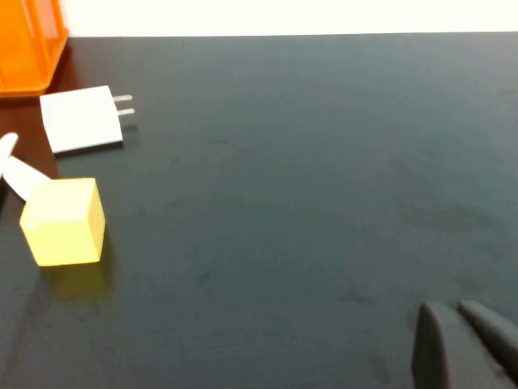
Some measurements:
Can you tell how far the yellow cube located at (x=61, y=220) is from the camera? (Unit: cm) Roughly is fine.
27 cm
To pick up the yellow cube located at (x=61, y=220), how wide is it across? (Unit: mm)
48 mm
